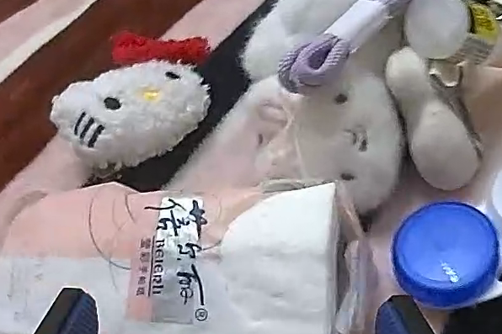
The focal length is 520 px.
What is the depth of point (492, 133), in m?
0.162
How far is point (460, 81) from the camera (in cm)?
14.2
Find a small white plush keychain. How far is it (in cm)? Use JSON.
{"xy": [125, 116], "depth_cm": 17.2}
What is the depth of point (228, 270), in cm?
12.5
